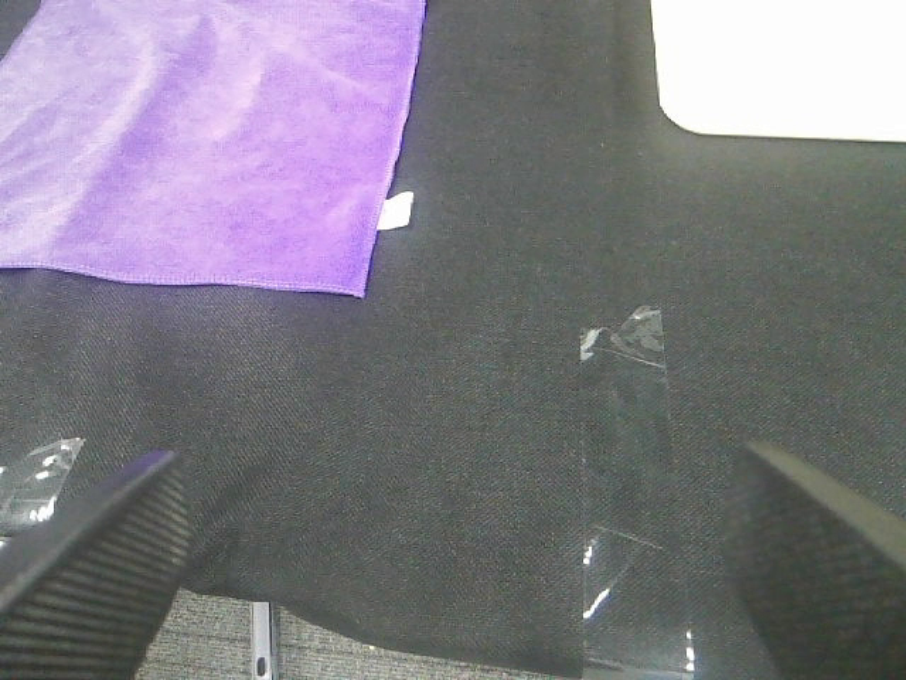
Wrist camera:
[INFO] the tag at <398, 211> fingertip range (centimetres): 33
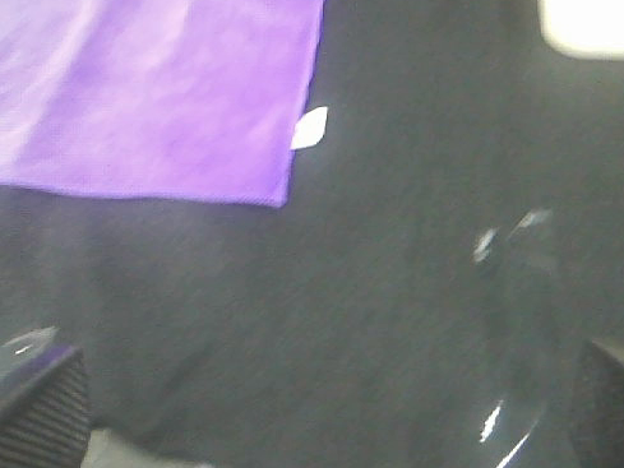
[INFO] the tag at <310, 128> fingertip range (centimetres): 34
